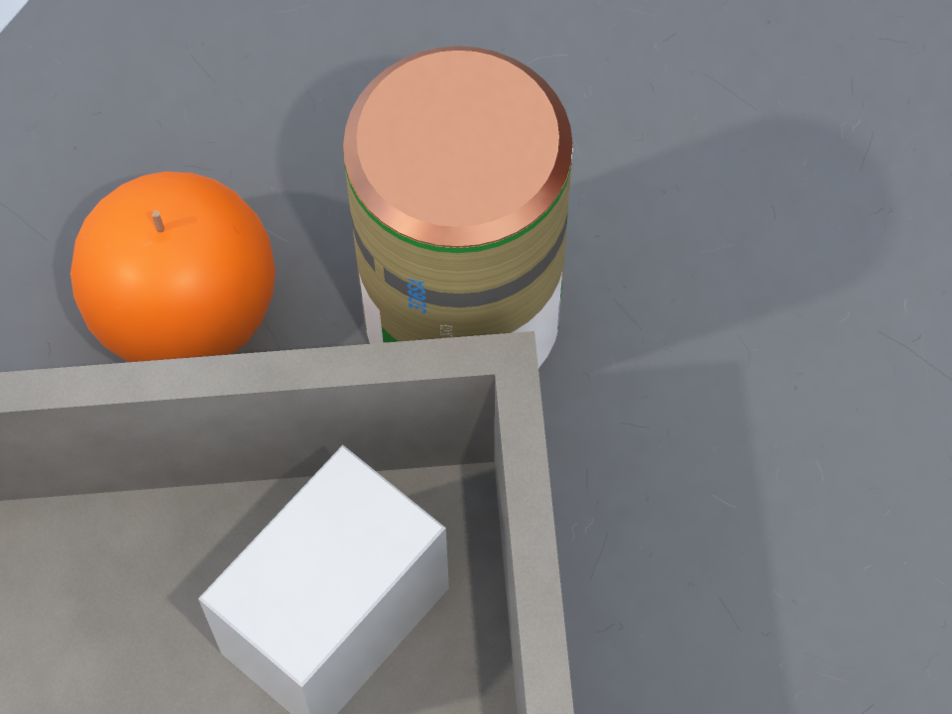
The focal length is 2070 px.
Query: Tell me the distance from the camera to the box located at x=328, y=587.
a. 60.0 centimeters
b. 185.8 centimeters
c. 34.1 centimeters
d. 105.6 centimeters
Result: a
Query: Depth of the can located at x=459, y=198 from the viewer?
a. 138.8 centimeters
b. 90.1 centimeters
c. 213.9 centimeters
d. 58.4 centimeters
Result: d
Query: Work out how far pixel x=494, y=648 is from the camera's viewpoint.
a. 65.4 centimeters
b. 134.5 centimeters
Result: a
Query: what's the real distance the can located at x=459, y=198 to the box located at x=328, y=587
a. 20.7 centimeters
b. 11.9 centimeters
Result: b
